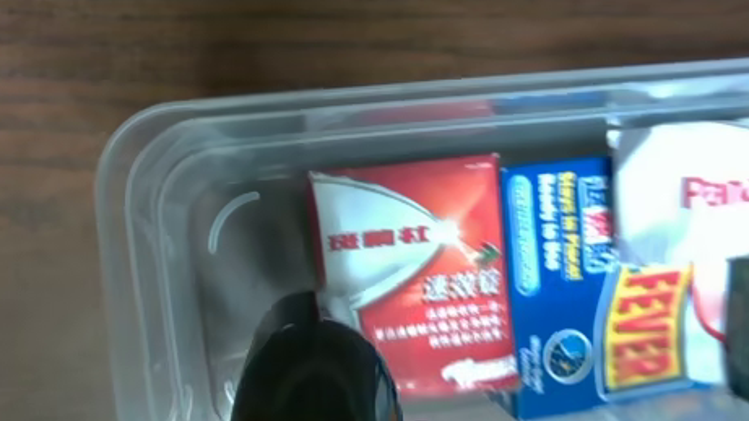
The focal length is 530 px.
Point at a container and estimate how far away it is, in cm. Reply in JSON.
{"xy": [226, 256], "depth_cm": 21.9}
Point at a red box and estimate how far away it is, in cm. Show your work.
Location: (406, 215)
Endpoints: (403, 164), (425, 397)
Apparent size = sqrt((425 - 403)**2 + (397 - 164)**2) = 234 px
Physical size ~ 8.5 cm
Distance = focal length * physical size / apparent size = 530 * 8.5 / 234 = 19.3 cm
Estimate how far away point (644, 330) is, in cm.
21.4
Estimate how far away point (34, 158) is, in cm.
20.7
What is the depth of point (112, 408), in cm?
21.7
